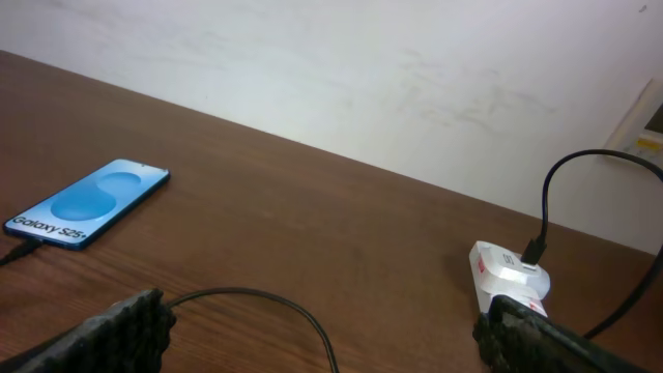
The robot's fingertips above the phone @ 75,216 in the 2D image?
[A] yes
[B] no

[B] no

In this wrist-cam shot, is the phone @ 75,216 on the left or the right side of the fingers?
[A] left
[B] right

[A] left

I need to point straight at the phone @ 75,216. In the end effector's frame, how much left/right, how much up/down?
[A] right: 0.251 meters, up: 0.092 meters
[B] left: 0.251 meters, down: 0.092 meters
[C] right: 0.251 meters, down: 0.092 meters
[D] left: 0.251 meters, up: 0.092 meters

[B] left: 0.251 meters, down: 0.092 meters

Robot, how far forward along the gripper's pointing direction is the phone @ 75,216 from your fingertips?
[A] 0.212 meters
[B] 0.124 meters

[A] 0.212 meters

